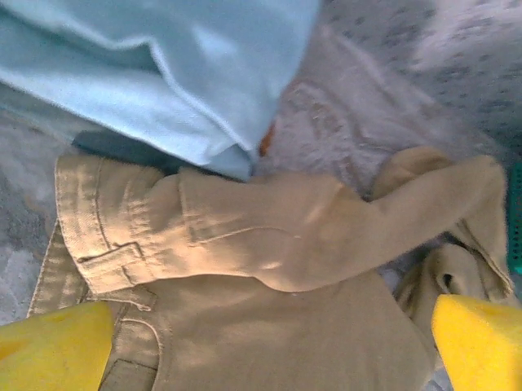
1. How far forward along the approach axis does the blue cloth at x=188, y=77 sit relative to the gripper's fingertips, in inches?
6.3 inches
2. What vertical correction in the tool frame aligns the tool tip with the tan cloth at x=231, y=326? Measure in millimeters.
175 millimeters down
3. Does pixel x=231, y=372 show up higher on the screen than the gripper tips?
no
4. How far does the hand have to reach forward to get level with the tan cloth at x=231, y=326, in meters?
0.155 meters
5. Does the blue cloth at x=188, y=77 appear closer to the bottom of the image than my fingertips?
no
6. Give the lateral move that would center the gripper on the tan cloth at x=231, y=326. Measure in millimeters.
36 millimeters left
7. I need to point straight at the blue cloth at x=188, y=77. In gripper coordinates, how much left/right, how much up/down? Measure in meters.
0.055 meters left, 0.051 meters up
